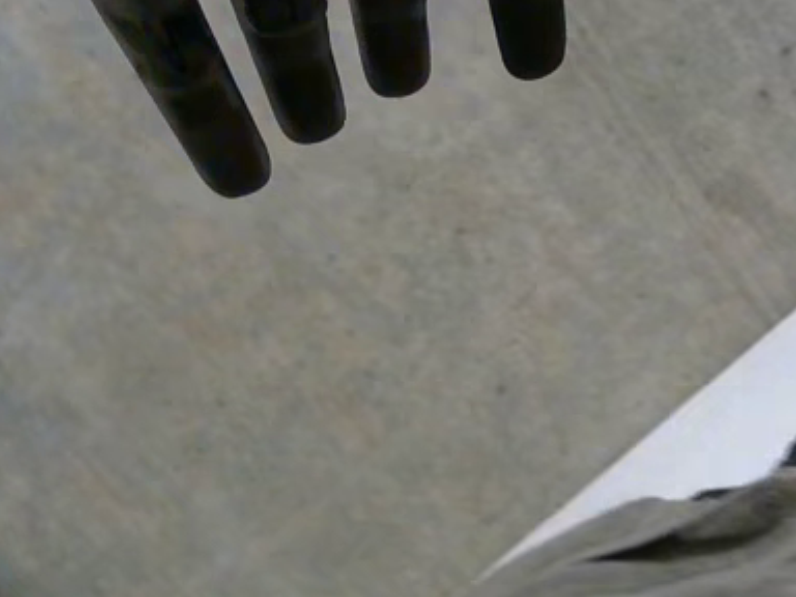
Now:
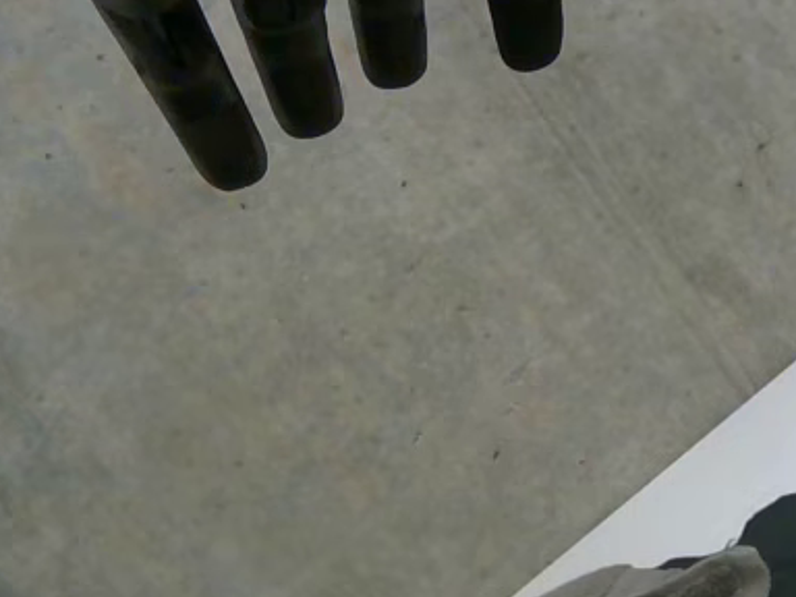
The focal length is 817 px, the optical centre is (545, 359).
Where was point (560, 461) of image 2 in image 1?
[571, 396]
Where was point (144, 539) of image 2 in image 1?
[118, 486]
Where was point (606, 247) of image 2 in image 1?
[618, 162]
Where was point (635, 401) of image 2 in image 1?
[651, 331]
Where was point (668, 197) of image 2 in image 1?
[685, 107]
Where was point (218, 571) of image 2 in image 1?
[201, 519]
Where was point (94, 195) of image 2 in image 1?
[49, 106]
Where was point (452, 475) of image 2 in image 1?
[454, 413]
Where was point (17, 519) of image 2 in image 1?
out of view
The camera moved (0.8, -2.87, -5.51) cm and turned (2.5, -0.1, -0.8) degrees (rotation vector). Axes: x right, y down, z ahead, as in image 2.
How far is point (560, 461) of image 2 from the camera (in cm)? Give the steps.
Same point in image 1: (571, 396)
Lens distortion: small
Without the rotation = (571, 396) rotated by (-2.5, 0.1, 0.8) degrees = (572, 432)
Parallax in y = 432 - 461 = -29 px
Pixels from centre = 432 - 359 = 73 px
Depth = (focal length × move down - pixels from centre × move ahead) / parallax = (817 × (-2.87) - 73 × (-5.51)) / (-29) = (-2344.79 - (-402.23)) / (-29) = -1942.56 / (-29) = 67.0 cm
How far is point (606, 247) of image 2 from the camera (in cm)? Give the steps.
Same point in image 1: (618, 162)
Lens distortion: small
Without the rotation = (618, 162) rotated by (-2.5, 0.1, 0.8) degrees = (621, 200)
Parallax in y = 200 - 247 = -47 px
Pixels from centre = 200 - 359 = -159 px
Depth = (focal length × move down - pixels from centre × move ahead) / parallax = (817 × (-2.87) - (-159) × (-5.51)) / (-47) = (-2344.79 - 876.09) / (-47) = -3220.88 / (-47) = 68.5 cm
